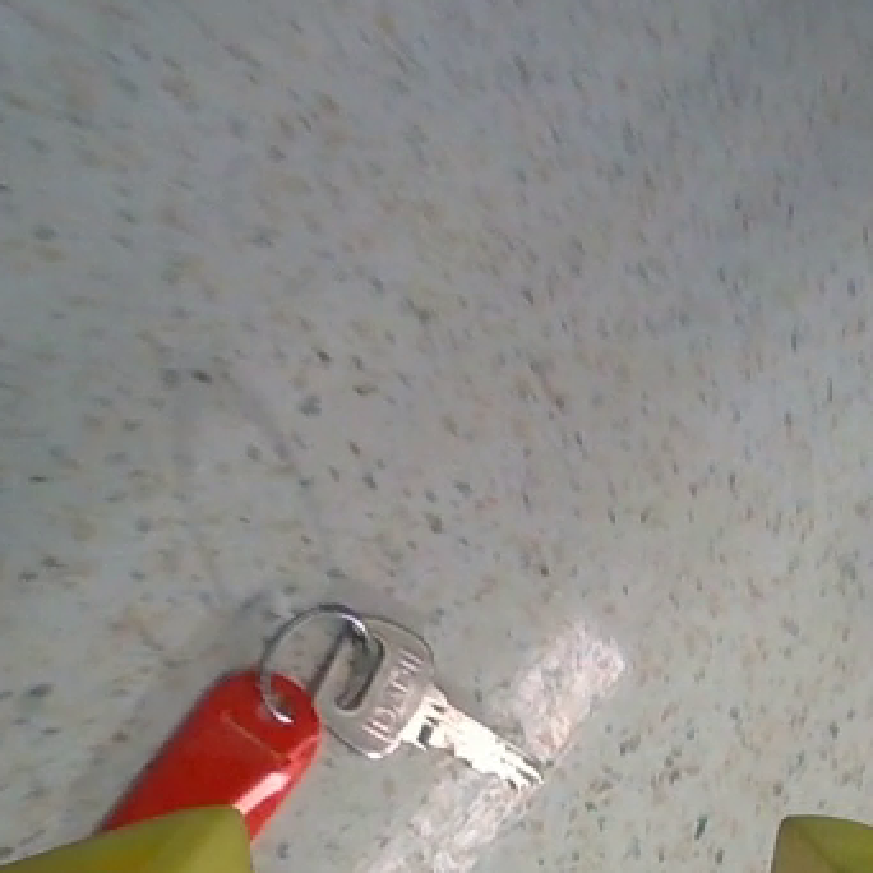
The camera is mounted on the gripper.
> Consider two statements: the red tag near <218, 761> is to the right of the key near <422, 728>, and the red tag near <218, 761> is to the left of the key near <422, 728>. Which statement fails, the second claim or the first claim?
The first claim.
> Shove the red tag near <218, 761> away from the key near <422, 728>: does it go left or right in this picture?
Left.
